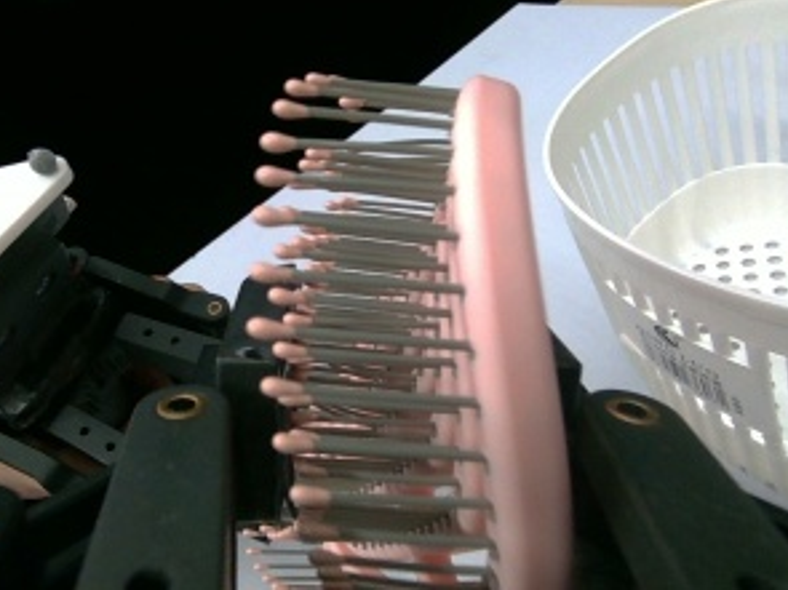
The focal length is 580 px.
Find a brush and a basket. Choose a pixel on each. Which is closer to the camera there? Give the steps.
Brush: at (399, 303), depth ≈ 7.8 cm
Basket: at (714, 142), depth ≈ 22.6 cm
Comparison: 7.8 < 22.6
Closer: brush
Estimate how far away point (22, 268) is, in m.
0.157
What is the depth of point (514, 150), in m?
0.072
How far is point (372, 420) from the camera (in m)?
0.080
